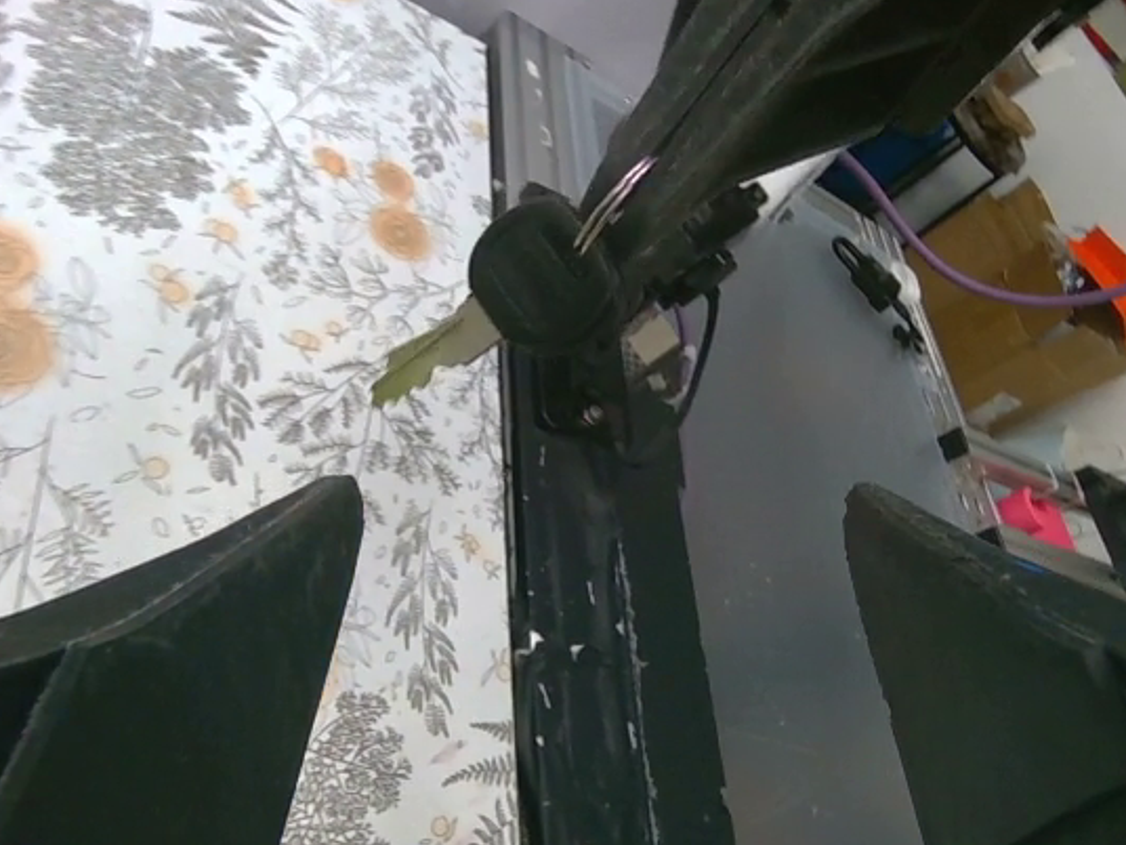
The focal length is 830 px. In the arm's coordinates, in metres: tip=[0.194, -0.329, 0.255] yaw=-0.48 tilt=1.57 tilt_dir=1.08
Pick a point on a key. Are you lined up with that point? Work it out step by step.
Key: at (463, 337)
Spot straight below the gripper: (212, 773)
Error right in the picture ≈ -0.033 m (measured parallel to the ground, though from here the point appears right of the landing spot)
Error up in the picture ≈ 0.016 m
Picture right, in the arm's axes = (cos(yaw), sin(yaw)) = (cos(-0.48), sin(-0.48)) = (0.887, -0.462)
Picture up, in the arm's axes = (-sin(yaw), cos(yaw)) = (0.462, 0.887)
Move = error right · picture right + error up · picture up = -0.033 · (0.887, -0.462) + 0.016 · (0.462, 0.887) = (-0.022, 0.029) m
New position = tip + move = (0.194, -0.329) + (-0.022, 0.029) = (0.172, -0.300) m
Distance to move = √((-0.022)² + 0.029²) = 0.036 m
Lined up (within 0.02 m)? 0.036 ≥ 0.02, so no
